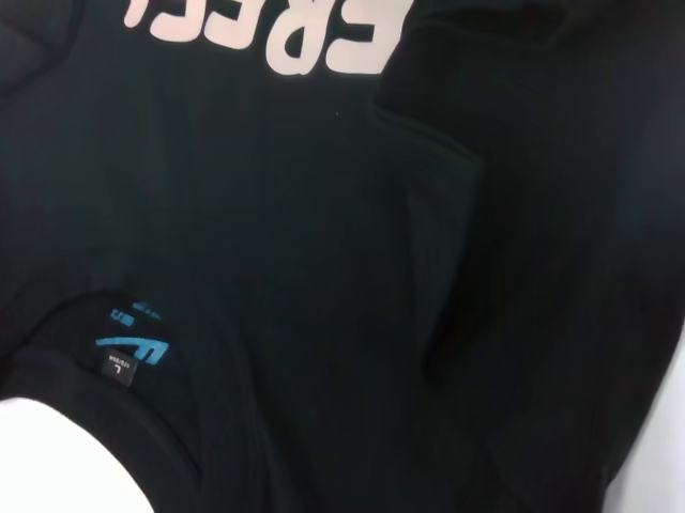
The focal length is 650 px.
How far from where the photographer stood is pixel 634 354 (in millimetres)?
200

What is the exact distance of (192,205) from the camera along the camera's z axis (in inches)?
11.88

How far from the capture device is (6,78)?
0.40m

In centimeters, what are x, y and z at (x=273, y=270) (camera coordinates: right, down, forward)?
(-3.2, 0.5, 27.1)

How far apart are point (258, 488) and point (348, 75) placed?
17.1cm

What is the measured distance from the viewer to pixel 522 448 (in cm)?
20.9

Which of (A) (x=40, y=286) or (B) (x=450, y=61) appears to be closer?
(B) (x=450, y=61)

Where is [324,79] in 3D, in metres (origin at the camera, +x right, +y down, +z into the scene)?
(-0.011, -0.077, 0.281)

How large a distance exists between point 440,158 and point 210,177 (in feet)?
0.37

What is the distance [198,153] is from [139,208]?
0.04 meters

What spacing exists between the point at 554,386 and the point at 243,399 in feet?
0.40

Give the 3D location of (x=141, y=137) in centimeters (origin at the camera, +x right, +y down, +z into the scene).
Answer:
(-10.5, -6.1, 32.9)

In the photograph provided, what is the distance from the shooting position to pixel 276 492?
9.69 inches

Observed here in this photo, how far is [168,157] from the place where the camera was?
0.32 meters

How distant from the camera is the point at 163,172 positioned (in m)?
0.32

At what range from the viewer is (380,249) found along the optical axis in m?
0.25

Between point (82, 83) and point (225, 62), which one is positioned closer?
point (225, 62)

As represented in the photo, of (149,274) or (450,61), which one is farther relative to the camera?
(149,274)

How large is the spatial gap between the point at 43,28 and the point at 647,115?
343mm

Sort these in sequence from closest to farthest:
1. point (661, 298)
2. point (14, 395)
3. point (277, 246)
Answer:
point (661, 298) < point (277, 246) < point (14, 395)

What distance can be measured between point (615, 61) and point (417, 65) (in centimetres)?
7.4

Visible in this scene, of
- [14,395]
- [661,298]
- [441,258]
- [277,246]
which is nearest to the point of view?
[661,298]

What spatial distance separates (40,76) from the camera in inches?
15.03
